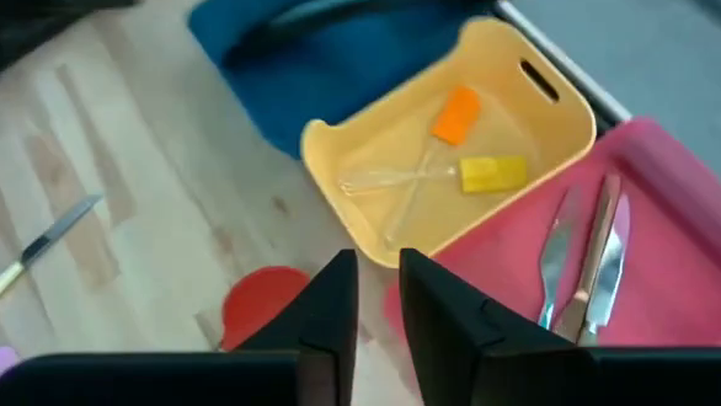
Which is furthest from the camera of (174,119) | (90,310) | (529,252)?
(174,119)

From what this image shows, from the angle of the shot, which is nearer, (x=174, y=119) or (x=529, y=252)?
(x=529, y=252)

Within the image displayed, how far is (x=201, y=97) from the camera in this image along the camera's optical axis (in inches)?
17.29

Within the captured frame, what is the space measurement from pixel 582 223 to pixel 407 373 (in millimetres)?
199

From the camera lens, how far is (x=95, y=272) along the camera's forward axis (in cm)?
39.9

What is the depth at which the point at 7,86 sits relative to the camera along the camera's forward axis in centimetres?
48.0

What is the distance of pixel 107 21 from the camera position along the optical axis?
1.599ft

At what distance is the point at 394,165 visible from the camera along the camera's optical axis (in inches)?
15.24

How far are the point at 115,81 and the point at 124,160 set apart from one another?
106 mm

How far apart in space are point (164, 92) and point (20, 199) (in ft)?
0.659

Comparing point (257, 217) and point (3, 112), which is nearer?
point (257, 217)

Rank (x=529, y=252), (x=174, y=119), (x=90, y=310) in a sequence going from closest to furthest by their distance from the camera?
(x=529, y=252) → (x=90, y=310) → (x=174, y=119)

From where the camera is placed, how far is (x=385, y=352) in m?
0.347

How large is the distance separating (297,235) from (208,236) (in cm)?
9.1

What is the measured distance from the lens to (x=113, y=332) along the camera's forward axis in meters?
0.379

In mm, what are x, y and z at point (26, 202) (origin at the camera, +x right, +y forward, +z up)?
(-374, 431, 1)

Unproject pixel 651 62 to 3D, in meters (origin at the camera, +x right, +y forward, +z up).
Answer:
(0.280, 0.389, 0.136)

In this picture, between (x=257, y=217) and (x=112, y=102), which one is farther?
(x=112, y=102)

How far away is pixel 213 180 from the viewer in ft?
1.347

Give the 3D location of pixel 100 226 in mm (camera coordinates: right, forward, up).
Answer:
(-276, 412, -25)

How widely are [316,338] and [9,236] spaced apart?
523mm

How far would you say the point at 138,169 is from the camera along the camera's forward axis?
42.5 cm

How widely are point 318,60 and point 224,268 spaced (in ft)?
0.785
